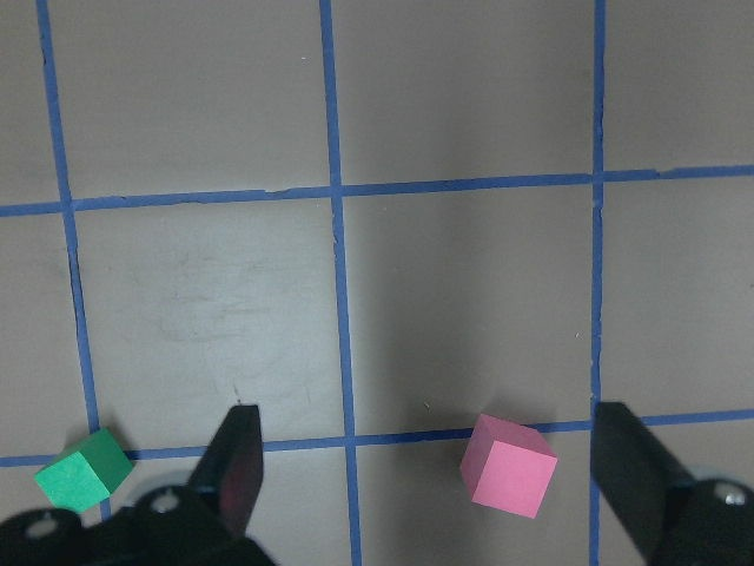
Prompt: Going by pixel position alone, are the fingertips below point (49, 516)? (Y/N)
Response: N

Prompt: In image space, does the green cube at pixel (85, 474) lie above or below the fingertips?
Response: below

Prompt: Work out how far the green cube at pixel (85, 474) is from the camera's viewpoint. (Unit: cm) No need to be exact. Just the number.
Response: 47

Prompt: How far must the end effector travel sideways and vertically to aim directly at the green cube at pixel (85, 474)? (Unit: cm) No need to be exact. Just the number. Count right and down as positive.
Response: (-28, +19)

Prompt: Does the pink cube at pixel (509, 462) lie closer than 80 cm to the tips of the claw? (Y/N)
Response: Y

